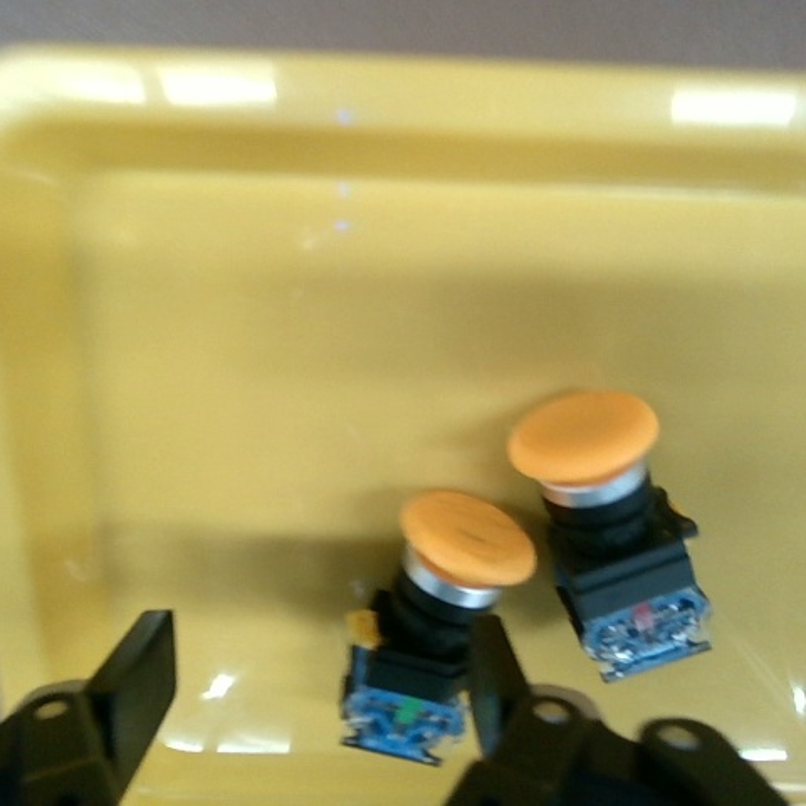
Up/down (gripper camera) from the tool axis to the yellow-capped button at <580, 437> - Up
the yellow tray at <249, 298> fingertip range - 0.094 m
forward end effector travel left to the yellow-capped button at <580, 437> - 0.011 m
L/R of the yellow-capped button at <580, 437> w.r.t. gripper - Right
